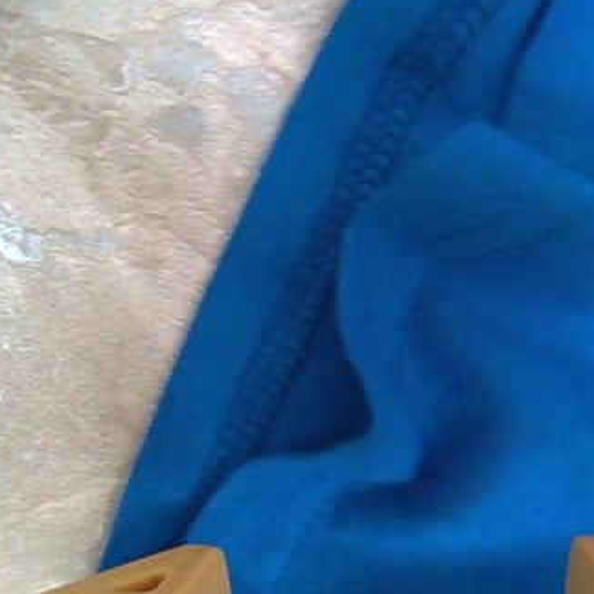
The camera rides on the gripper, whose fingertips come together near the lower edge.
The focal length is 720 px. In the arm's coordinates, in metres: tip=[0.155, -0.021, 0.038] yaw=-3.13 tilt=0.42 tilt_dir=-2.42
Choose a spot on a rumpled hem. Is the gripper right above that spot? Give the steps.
Rumpled hem: at (357, 243)
Spot straight below the gripper: (344, 495)
Error right in the picture ≈ 0.001 m
Error up in the picture ≈ 0.041 m
Picture right, in the arm's axes = (cos(yaw), sin(yaw)) = (cos(-3.13), sin(-3.13)) = (-1.000, -0.012)
Picture up, in the arm's axes = (-sin(yaw), cos(yaw)) = (0.012, -1.000)
Move = error right × picture right + error up × picture up = 0.001 × (-1.000, -0.012) + 0.041 × (0.012, -1.000) = (-0.001, -0.041) m
Target = tip + move = (0.155, -0.021) + (-0.001, -0.041) = (0.154, -0.062) m
Distance to move = √((-0.001)² + (-0.041)²) = 0.041 m
Lined up (within 0.02 m)? 0.041 ≥ 0.02, so no
